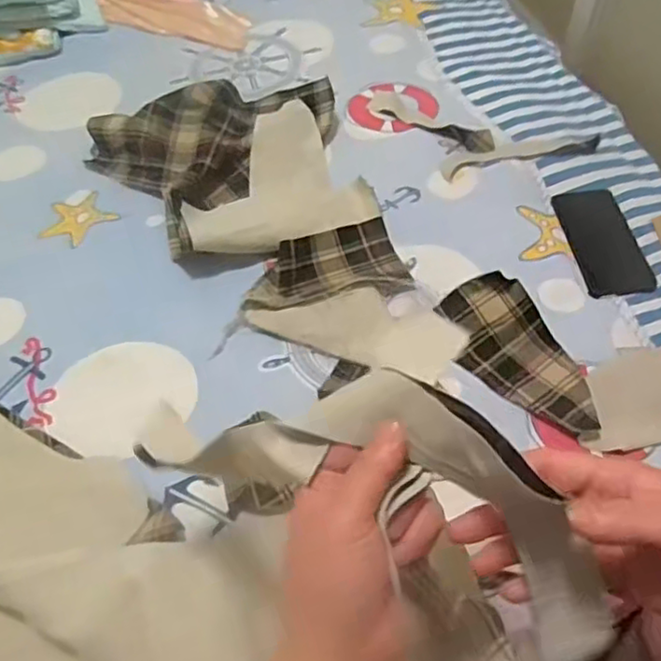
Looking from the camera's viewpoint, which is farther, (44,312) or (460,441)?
(44,312)

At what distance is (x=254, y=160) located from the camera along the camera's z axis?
0.87 metres

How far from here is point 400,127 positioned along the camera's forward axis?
3.093 ft

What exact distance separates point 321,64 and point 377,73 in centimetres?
9.3

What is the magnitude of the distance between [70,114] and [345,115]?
1.396 ft

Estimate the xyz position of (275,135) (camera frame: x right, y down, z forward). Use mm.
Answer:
(-76, -270, 897)

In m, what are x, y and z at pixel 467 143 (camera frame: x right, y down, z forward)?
(0.192, -0.263, 0.911)

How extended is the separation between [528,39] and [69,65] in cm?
77.3

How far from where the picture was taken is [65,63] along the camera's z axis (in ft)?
3.52

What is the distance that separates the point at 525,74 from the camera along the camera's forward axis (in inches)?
41.11

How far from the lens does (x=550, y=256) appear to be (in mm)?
792

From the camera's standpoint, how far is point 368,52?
1.07 m

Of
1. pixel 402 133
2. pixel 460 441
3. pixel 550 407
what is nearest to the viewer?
pixel 460 441

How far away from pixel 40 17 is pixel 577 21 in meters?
0.92

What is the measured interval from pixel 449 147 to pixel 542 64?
297mm

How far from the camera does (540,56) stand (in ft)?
3.53

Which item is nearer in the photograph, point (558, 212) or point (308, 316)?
point (308, 316)

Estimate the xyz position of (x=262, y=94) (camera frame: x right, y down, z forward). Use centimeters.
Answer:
(-10.8, -37.5, 103.0)

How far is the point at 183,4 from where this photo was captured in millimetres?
1157

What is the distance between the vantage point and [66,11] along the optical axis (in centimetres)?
111.1

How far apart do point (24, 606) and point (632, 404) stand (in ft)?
1.96

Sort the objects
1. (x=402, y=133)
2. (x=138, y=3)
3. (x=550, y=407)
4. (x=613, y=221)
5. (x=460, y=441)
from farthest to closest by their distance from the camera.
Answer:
(x=138, y=3)
(x=402, y=133)
(x=613, y=221)
(x=550, y=407)
(x=460, y=441)

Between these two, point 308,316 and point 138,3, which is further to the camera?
point 138,3
